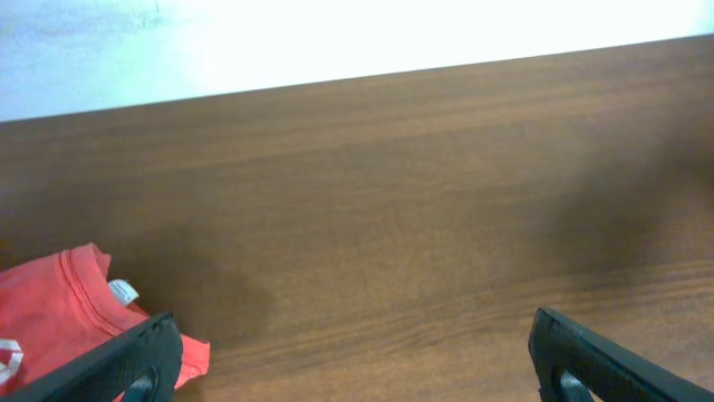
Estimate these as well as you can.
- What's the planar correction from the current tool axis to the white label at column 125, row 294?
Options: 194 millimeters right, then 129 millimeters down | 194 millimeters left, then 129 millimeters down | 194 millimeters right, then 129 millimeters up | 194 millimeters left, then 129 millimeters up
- 194 millimeters left, then 129 millimeters down
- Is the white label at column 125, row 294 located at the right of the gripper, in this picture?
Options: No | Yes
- No
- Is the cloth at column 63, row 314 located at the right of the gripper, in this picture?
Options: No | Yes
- No
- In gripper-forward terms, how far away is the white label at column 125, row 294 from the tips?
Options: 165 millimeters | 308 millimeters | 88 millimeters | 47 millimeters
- 165 millimeters
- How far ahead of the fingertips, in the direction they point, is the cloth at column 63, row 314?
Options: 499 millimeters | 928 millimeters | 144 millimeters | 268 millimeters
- 144 millimeters
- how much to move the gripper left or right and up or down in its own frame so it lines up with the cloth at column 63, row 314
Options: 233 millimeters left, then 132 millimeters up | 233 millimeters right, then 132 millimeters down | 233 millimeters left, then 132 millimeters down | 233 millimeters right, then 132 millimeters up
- 233 millimeters left, then 132 millimeters down
